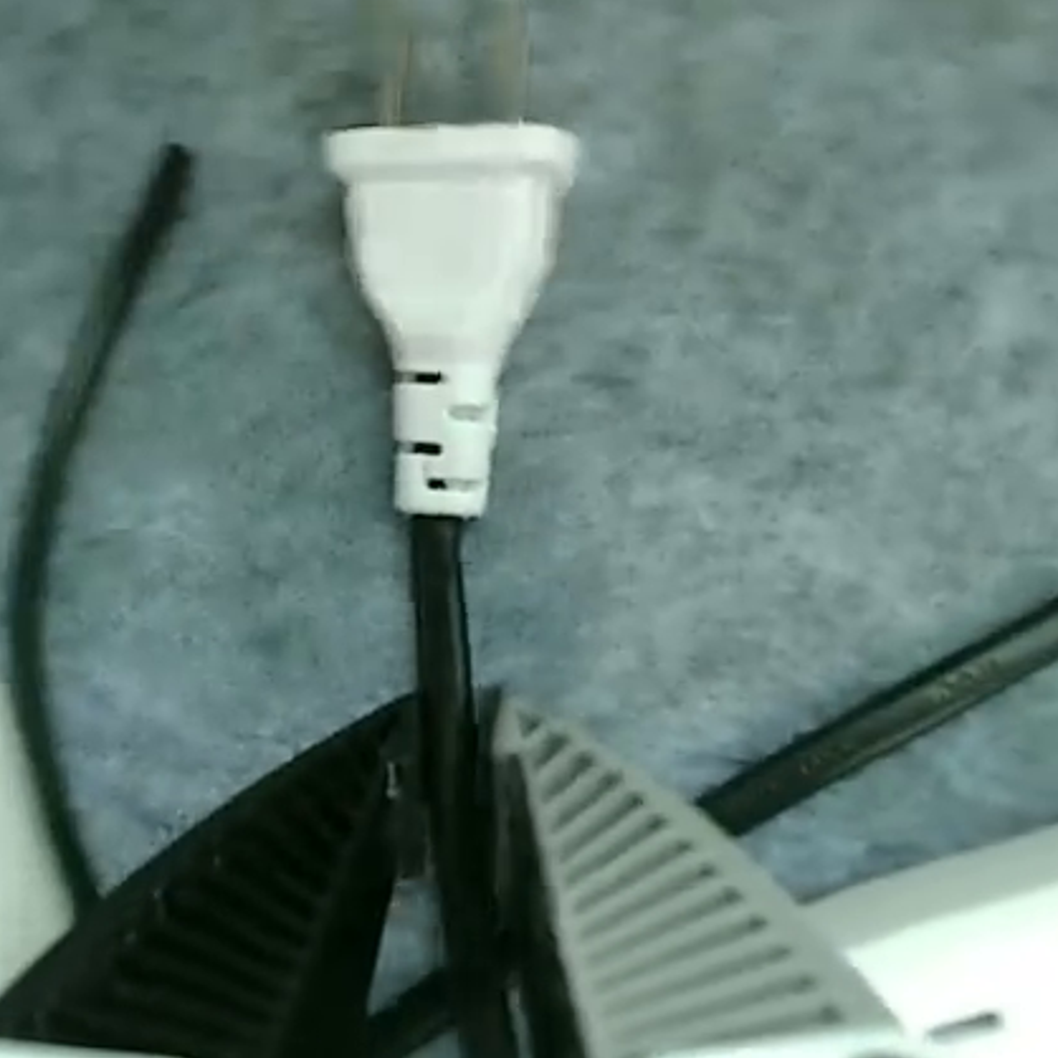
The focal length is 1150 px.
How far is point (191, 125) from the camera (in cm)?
15.4
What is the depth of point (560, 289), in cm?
14.8
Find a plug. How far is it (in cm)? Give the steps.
Position in the image: (449, 231)
Edge pixels: (451, 125), (451, 515)
Apparent span = 515 − 125 = 390 px
Real span ≈ 4.7 cm
Depth = focal length × real span / apparent span = 1150 × 4.7 / 390 = 13.9 cm
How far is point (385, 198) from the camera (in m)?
0.141
